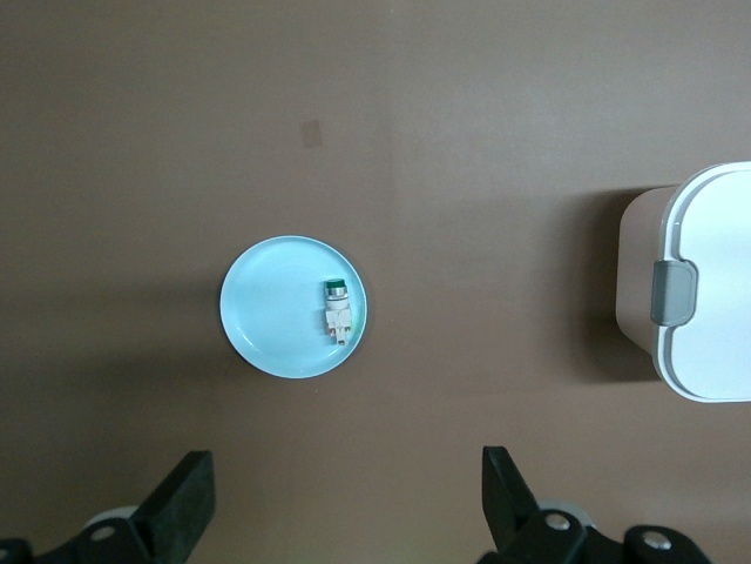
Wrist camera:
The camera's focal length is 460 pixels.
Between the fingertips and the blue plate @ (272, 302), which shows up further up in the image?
the blue plate @ (272, 302)
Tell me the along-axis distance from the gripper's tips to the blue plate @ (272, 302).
0.420 m
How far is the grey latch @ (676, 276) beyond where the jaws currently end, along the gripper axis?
0.273 m
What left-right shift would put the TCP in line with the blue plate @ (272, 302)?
0.127 m left
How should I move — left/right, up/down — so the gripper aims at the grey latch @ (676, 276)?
0.294 m right and 0.049 m up
